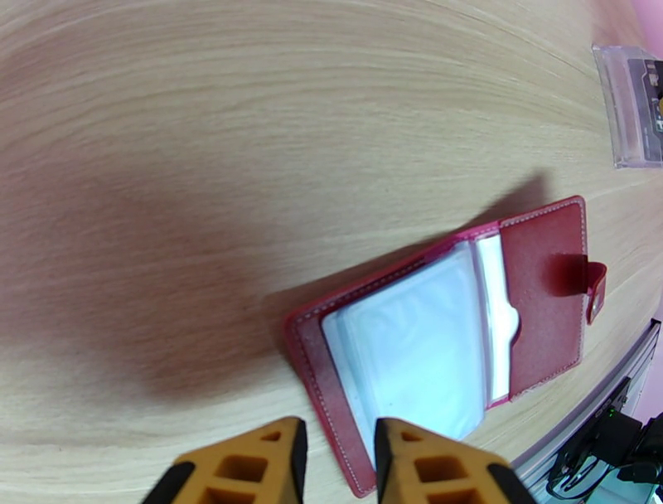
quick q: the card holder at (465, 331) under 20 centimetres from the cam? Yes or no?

yes

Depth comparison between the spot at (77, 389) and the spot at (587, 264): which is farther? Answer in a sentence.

The spot at (587, 264) is deeper.

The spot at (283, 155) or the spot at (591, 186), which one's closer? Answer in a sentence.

I'd say the spot at (283, 155).

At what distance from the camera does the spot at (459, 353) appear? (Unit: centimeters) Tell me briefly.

Estimated at 13.6 centimetres.

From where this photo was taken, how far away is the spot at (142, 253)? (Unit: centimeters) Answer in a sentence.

The camera is 9.3 centimetres from the spot at (142, 253).

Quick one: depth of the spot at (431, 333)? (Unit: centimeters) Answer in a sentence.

It's about 12.8 centimetres away.

